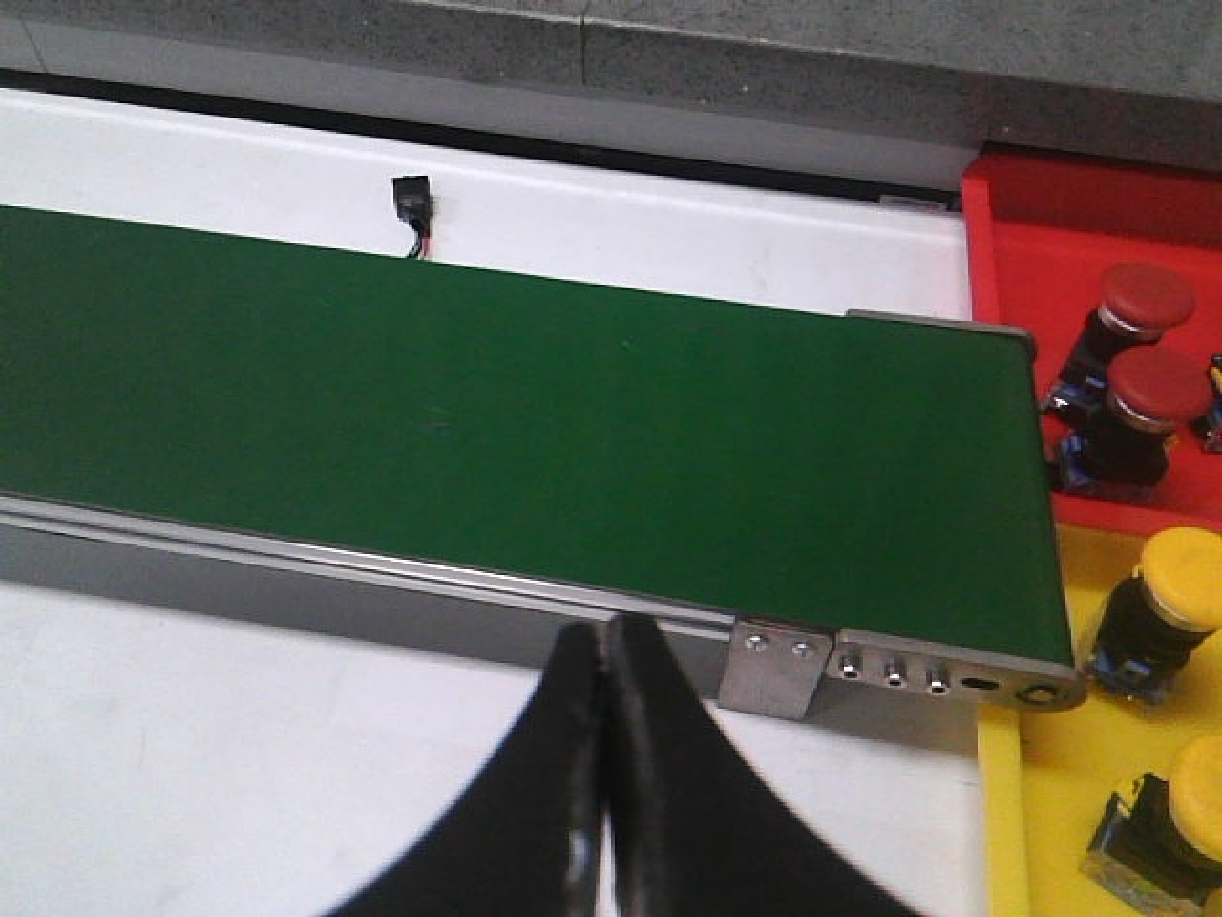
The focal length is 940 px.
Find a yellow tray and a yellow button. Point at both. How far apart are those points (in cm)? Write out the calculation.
Yellow tray: pixel (1051, 765), depth ≈ 34.8 cm
Yellow button: pixel (1194, 778), depth ≈ 27.3 cm
Offset across the image ≈ 2.3 cm
Depth offset = 34.8 - 27.3 = 7.5 cm
Distance = sqrt(offset across the image^2 + depth offset^2) = sqrt(2.3^2 + 7.5^2) = 7.8 cm
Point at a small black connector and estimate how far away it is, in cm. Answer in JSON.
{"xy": [413, 199], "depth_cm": 53.2}
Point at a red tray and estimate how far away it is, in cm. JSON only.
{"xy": [1051, 218], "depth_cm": 53.1}
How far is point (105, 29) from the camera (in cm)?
56.9
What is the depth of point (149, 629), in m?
0.38
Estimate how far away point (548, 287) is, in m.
0.41
